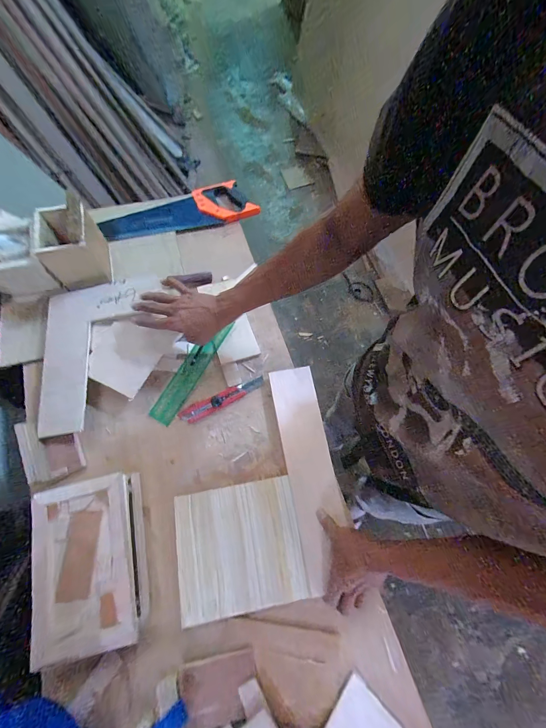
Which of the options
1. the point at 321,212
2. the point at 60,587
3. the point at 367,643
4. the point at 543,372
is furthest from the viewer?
the point at 321,212

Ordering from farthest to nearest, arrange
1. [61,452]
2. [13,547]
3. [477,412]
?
[13,547] → [61,452] → [477,412]

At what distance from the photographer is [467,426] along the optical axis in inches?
9.84

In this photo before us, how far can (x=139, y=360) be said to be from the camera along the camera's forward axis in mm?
581

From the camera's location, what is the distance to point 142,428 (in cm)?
56.2

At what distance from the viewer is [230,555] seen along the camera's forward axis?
19.23 inches

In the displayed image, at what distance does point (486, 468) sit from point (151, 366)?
0.55 metres

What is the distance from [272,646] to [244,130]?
9.289 ft

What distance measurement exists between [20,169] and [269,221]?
114.1 cm

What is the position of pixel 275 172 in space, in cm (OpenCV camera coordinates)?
(2.0, -130.0, 196.4)

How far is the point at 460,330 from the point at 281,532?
17.73 inches

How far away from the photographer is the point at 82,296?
588 millimetres

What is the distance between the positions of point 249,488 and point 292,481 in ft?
0.27

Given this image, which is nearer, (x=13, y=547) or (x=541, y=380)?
(x=541, y=380)

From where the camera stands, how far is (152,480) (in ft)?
1.74

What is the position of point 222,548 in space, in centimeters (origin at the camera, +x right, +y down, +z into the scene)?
(-8.6, 31.4, 49.2)

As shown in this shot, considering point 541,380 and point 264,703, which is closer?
point 541,380

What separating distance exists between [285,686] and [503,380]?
0.54 metres

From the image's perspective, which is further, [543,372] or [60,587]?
[60,587]

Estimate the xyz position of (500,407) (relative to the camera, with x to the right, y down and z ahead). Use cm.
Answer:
(15.9, 3.0, 20.2)

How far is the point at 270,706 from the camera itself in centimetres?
41.6

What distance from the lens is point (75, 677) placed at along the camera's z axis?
43.8 centimetres

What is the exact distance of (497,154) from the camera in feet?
0.55
